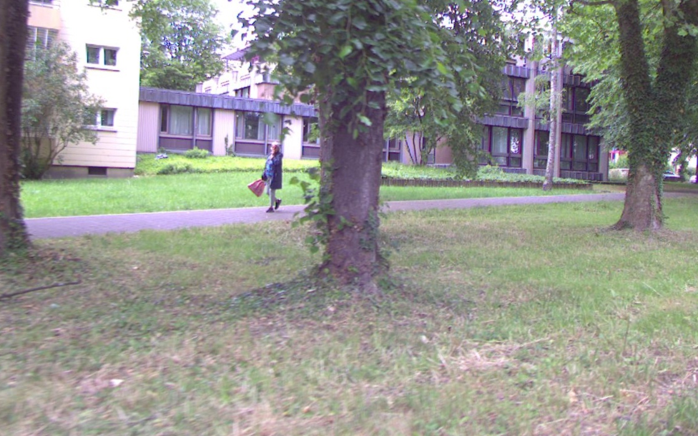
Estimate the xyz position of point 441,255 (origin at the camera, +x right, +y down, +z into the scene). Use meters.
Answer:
(1.38, 0.53, 9.41)

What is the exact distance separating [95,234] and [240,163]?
21.4 meters

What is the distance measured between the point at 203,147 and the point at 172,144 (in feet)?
5.80

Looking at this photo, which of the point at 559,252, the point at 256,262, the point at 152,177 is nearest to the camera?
the point at 256,262

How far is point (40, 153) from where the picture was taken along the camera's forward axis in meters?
24.7

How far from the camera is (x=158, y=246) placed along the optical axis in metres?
9.46

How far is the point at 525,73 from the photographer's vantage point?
39326 mm

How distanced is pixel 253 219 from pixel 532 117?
30460 mm

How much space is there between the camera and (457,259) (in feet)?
30.0

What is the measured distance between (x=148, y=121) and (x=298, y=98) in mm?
28071

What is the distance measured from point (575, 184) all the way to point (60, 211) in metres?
28.4

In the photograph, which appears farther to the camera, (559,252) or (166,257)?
(559,252)

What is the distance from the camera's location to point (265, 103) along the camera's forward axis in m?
4.65

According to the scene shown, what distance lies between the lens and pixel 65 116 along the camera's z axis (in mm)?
23429

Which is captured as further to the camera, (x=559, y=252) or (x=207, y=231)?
(x=207, y=231)

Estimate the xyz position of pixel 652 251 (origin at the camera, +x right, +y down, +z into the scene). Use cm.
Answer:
(485, 50, 1019)

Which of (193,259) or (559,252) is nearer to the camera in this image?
(193,259)

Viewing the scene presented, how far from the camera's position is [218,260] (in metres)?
8.36

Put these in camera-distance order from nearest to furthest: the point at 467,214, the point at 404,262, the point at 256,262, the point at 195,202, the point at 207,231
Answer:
the point at 256,262, the point at 404,262, the point at 207,231, the point at 195,202, the point at 467,214

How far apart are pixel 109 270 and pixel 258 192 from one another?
8.46m

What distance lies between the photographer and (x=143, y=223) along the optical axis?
39.6 feet

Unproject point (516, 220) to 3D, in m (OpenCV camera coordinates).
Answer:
(4.20, 0.04, 15.82)

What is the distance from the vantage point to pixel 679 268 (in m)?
8.70
